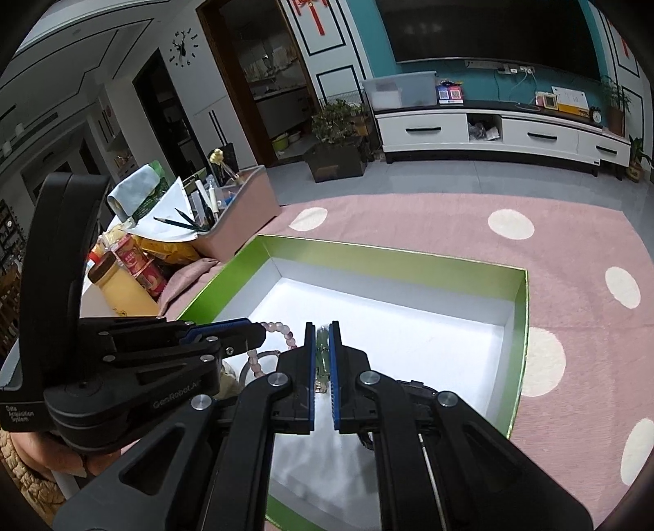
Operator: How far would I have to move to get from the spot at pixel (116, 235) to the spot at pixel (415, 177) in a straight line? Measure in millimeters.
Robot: Roughly 1515 millimeters.
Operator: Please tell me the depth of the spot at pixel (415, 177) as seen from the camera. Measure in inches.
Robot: The depth is 55.7 inches.
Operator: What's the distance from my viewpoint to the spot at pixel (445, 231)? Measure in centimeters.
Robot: About 30.5 centimeters.
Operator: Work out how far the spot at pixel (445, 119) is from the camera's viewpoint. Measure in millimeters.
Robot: Maybe 1236 millimeters.
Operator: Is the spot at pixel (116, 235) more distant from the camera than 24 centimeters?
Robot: Yes
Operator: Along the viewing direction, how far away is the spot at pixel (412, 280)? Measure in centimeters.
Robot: Close to 20.6 centimeters.
